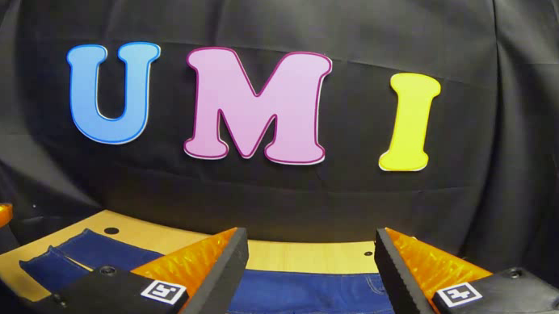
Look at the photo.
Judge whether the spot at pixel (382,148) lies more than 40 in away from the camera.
No.
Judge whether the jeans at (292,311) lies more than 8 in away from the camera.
Yes.
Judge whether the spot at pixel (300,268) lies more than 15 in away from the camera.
Yes.
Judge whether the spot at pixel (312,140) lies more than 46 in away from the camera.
No.
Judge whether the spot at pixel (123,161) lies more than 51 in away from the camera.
No.
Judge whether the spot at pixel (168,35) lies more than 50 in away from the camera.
No.
